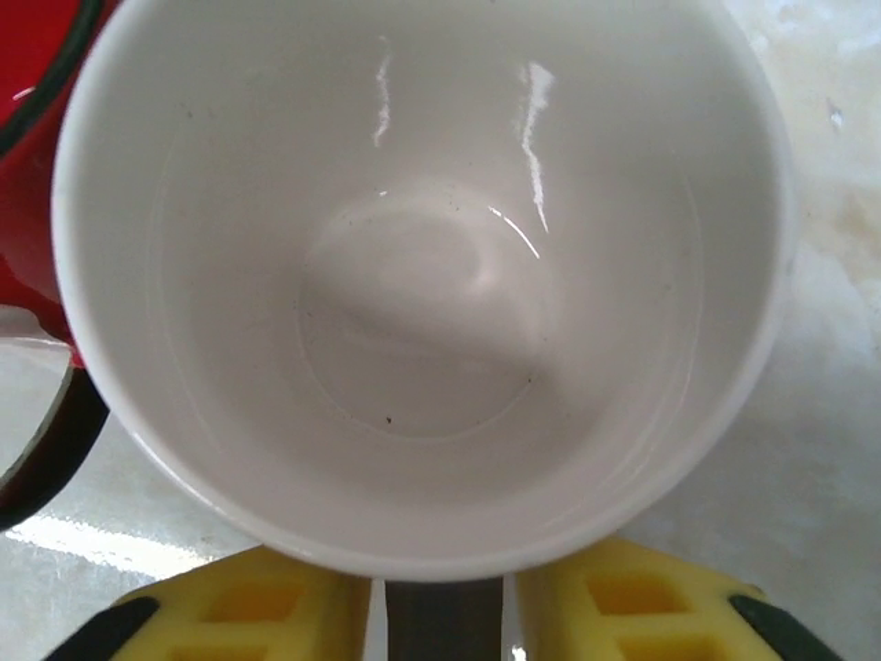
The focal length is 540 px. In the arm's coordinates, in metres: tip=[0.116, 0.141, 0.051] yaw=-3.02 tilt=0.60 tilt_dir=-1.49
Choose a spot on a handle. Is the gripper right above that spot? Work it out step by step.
Handle: pixel (65, 437)
Spot straight below the gripper: (437, 500)
Offset right in the picture ≈ -0.069 m
Offset up in the picture ≈ 0.018 m
Picture right, in the arm's axes = (cos(yaw), sin(yaw)) = (cos(-3.02), sin(-3.02)) = (-0.993, -0.121)
Picture up, in the arm's axes = (-sin(yaw), cos(yaw)) = (0.121, -0.993)
Move = offset right * picture right + offset up * picture up = -0.069 * (-0.993, -0.121) + 0.018 * (0.121, -0.993) = (0.071, -0.010) m
Goal = tip + move = (0.116, 0.141) + (0.071, -0.010) = (0.187, 0.131) m
Length of the move = sqrt(0.071^2 + (-0.010)^2) = 0.072 m
Lined up (within 0.02 m)? 0.072 >= 0.02, so no
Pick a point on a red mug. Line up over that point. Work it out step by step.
Red mug: pixel (47, 35)
Spot straight below the gripper: (437, 500)
Offset right in the picture ≈ -0.049 m
Offset up in the picture ≈ 0.066 m
Picture right, in the arm's axes = (cos(yaw), sin(yaw)) = (cos(-3.02), sin(-3.02)) = (-0.993, -0.121)
Picture up, in the arm's axes = (-sin(yaw), cos(yaw)) = (0.121, -0.993)
Move = offset right * picture right + offset up * picture up = -0.049 * (-0.993, -0.121) + 0.066 * (0.121, -0.993) = (0.057, -0.060) m
Goal = tip + move = (0.116, 0.141) + (0.057, -0.060) = (0.173, 0.081) m
Length of the move = sqrt(0.057^2 + (-0.060)^2) = 0.083 m
Lined up before moving (within 0.02 m)? 0.083 >= 0.02, so no
